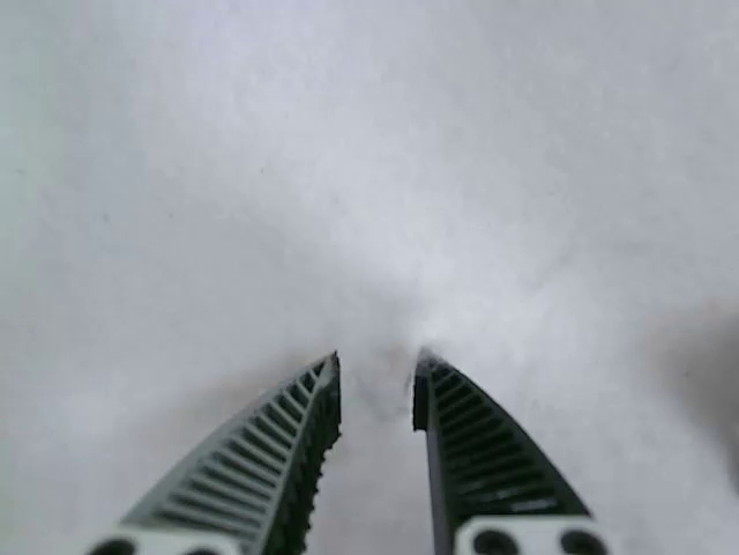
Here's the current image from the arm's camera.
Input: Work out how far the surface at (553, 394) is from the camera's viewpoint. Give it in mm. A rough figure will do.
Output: ~137 mm
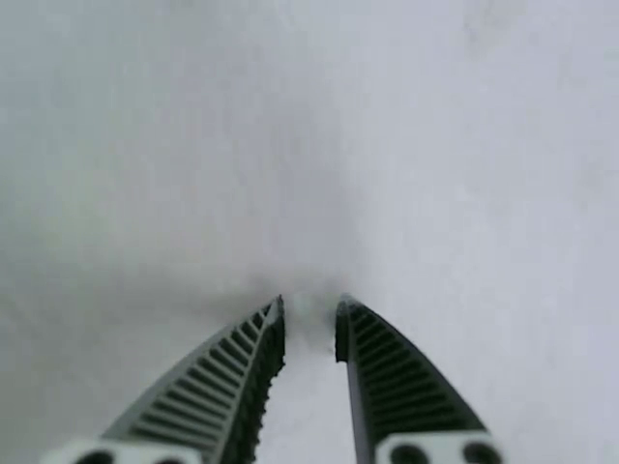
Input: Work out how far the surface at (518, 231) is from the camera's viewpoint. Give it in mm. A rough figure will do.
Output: ~134 mm
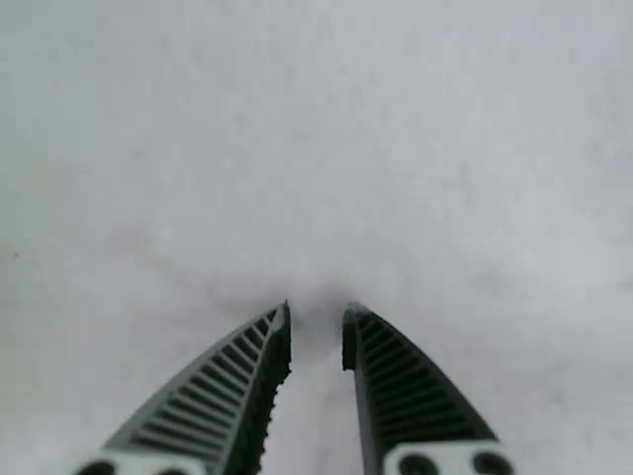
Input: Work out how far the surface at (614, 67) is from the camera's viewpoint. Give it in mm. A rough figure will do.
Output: ~109 mm
